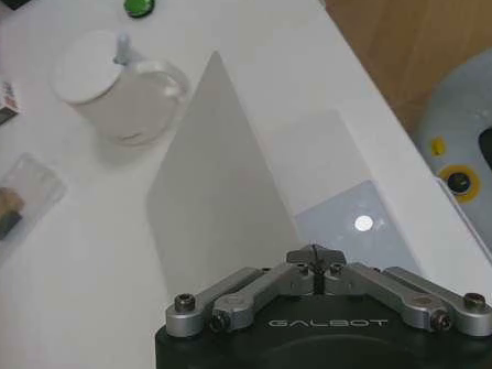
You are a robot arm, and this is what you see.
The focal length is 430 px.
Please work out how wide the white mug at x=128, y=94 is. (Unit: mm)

Approximately 83mm.

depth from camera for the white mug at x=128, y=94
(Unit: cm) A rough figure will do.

The camera is 41cm from the white mug at x=128, y=94.

